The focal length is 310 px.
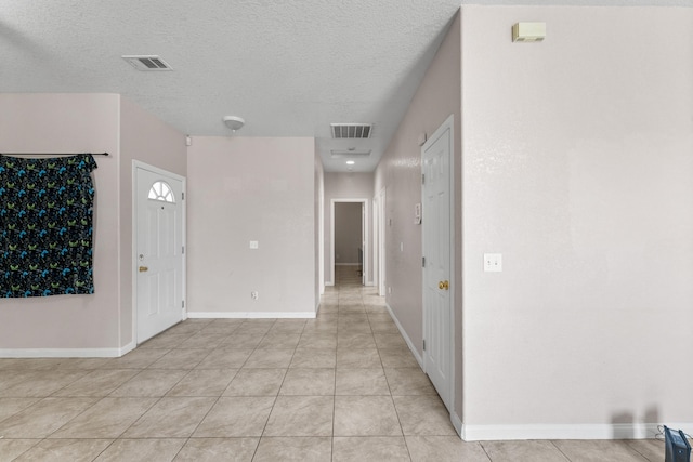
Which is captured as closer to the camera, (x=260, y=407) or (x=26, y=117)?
(x=260, y=407)

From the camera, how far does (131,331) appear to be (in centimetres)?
353

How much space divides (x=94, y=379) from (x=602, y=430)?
3985 millimetres

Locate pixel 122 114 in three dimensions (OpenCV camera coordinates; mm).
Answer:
(-2404, -1257, 3373)

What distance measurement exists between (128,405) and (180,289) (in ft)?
7.73

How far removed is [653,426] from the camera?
6.55 ft

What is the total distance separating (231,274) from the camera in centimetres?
479

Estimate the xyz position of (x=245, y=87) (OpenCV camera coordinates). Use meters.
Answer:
(-1.01, -1.44, 3.14)

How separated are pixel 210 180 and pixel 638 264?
4.94 meters

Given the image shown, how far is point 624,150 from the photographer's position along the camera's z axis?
2.03m

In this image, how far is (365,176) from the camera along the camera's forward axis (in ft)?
25.8

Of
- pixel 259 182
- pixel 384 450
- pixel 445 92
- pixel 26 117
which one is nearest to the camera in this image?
pixel 384 450

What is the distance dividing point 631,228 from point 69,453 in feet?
12.3

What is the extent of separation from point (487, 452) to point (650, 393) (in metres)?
1.13

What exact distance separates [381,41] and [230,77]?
148cm

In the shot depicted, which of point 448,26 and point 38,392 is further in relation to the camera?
point 38,392

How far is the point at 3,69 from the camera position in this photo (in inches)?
112

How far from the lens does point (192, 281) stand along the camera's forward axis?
4758mm

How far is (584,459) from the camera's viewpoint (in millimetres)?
1817

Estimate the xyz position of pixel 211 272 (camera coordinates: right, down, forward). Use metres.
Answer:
(-2.05, 0.63, 4.78)

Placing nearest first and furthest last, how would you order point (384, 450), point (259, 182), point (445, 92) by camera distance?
point (384, 450), point (445, 92), point (259, 182)

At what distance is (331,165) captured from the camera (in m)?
6.84

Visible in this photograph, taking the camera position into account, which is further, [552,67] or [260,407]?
[260,407]
